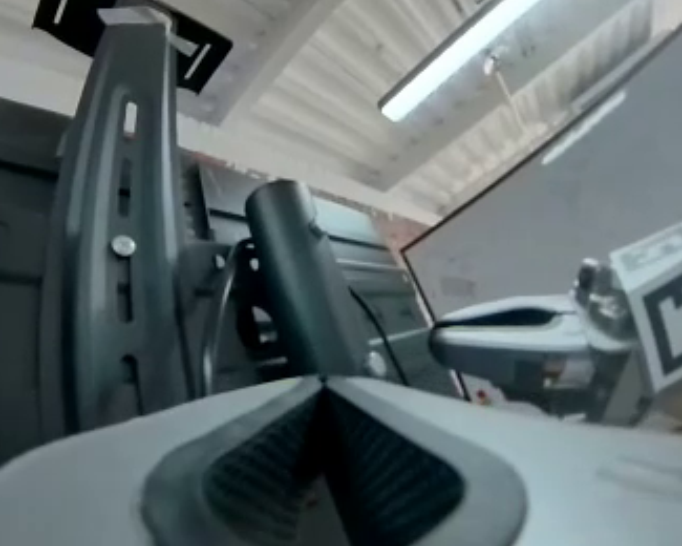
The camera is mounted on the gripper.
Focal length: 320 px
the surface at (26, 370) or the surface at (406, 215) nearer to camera The surface at (26, 370), I think.
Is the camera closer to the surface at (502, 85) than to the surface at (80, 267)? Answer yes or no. No
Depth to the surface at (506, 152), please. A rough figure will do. Looks like 3.2 m.
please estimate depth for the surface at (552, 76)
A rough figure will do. Roughly 2.2 m.
